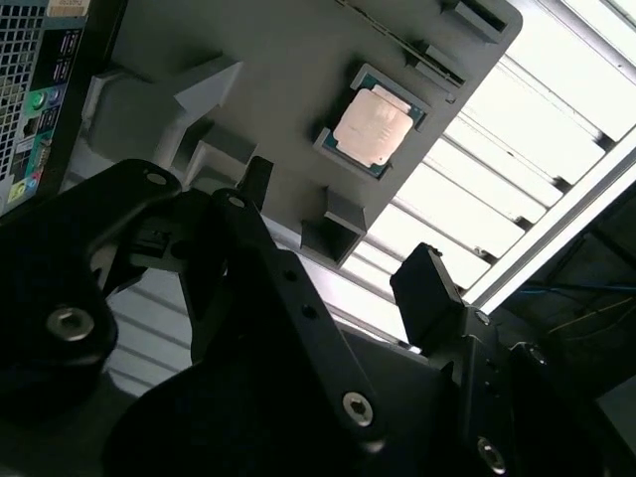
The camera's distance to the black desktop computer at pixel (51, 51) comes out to 22.0 cm.
